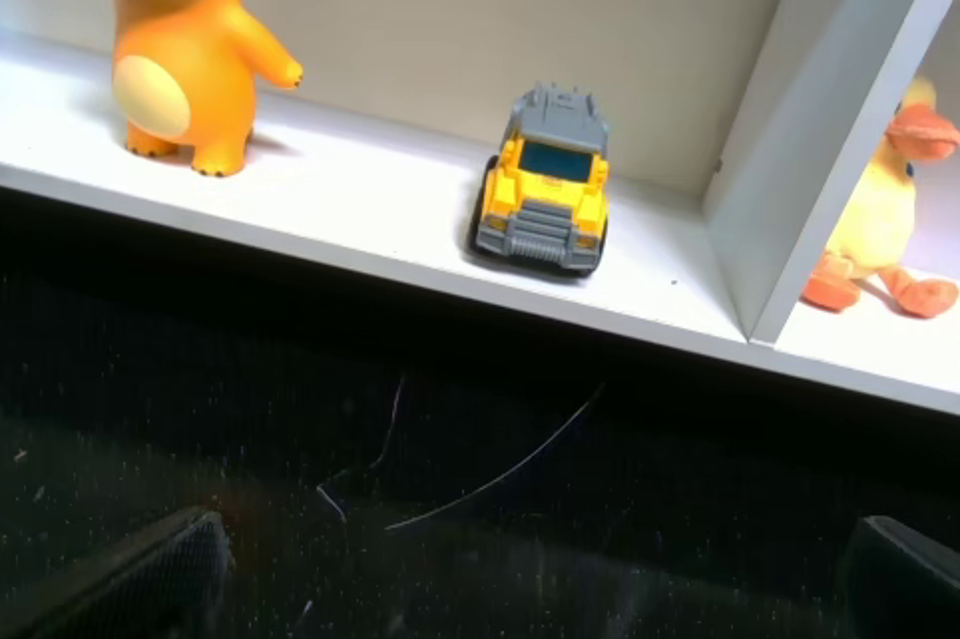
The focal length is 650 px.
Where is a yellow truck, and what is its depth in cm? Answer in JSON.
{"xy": [538, 221], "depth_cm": 28.6}
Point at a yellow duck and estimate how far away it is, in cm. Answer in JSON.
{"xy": [871, 237], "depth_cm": 34.5}
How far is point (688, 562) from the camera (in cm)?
30.4
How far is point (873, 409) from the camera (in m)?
0.446
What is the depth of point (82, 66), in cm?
42.7
